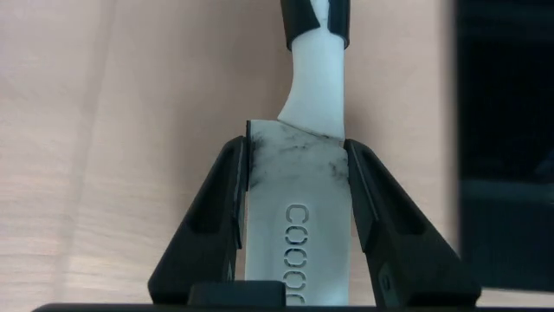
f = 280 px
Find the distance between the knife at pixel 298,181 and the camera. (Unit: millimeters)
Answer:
117
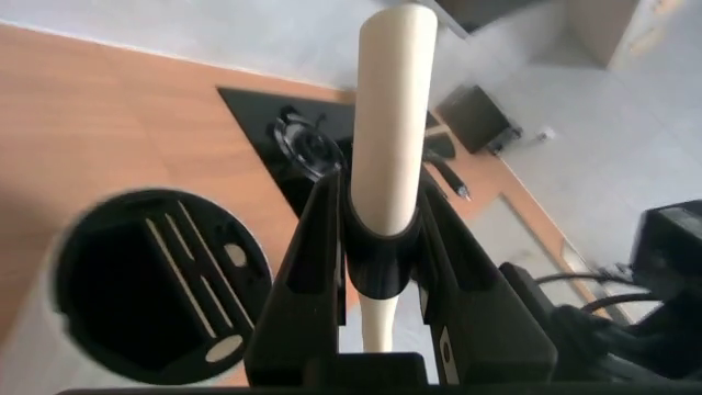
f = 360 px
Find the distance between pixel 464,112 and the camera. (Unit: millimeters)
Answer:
1460
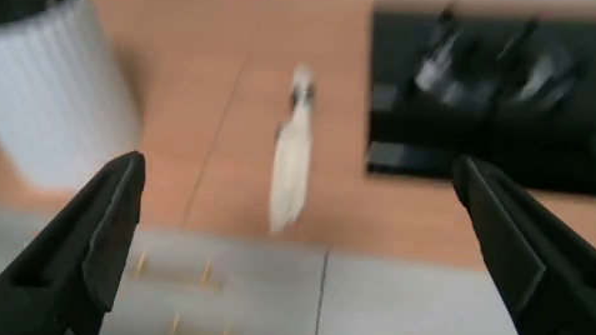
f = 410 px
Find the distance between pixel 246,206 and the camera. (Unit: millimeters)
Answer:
458
